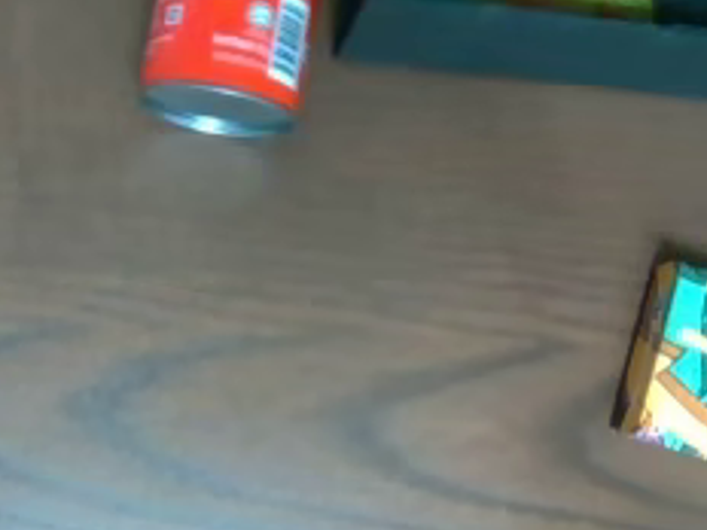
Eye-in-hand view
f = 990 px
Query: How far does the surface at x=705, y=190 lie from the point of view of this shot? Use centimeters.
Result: Approximately 48.3cm.
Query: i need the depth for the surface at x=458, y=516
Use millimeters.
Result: Somewhere near 446mm.
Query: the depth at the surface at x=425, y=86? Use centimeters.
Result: Approximately 46.5cm.
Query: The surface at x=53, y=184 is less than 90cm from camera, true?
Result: yes
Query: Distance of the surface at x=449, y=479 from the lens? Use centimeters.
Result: Around 44.8cm.
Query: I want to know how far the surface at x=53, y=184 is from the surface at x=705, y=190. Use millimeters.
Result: roughly 300mm
